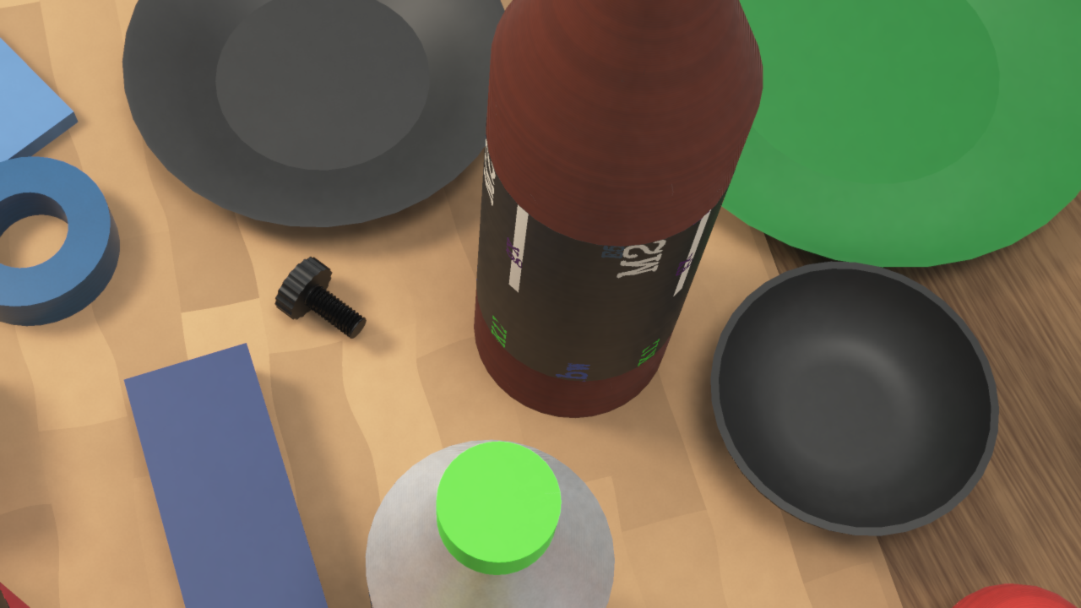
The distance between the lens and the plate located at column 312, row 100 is 60.6 cm.
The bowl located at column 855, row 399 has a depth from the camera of 56.9 cm.
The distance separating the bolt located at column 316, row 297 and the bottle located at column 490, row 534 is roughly 22.7 cm.
